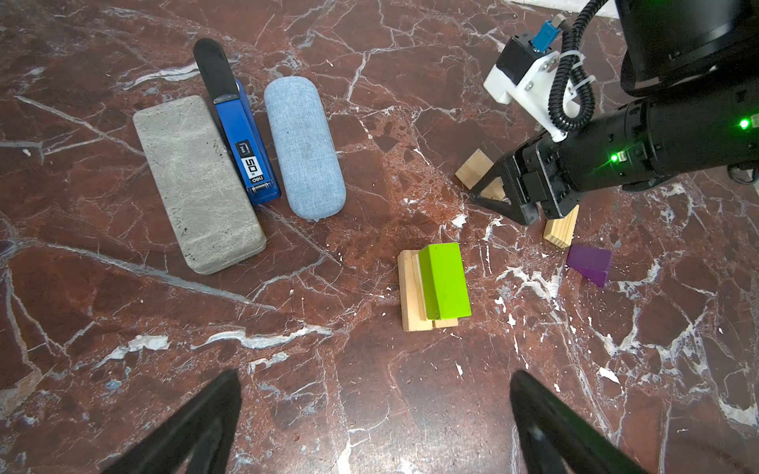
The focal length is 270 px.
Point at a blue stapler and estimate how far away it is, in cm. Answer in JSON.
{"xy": [241, 134], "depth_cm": 26.0}
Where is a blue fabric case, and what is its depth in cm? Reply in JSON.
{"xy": [312, 175], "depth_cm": 27.0}
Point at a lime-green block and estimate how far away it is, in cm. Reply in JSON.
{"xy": [444, 282], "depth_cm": 22.9}
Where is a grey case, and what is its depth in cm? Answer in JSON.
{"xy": [209, 209], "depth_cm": 24.5}
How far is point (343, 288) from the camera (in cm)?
28.4
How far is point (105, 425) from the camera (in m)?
0.220
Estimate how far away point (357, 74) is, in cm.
35.9
